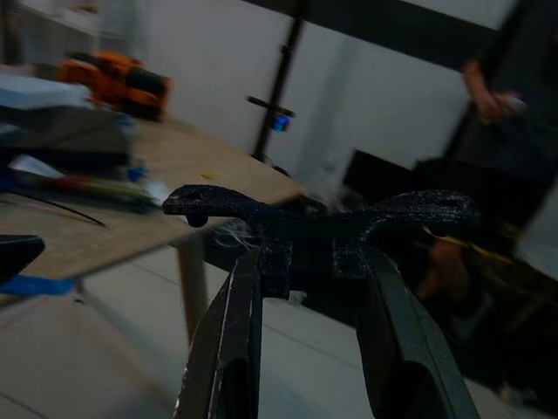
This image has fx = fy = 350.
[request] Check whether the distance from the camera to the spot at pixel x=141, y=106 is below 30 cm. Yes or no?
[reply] no
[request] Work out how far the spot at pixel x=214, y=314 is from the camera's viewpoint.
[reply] 8.2 cm
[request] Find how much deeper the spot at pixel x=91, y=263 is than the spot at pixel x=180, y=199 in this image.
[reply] 18.0 cm
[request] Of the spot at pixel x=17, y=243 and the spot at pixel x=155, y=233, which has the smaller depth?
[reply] the spot at pixel x=17, y=243
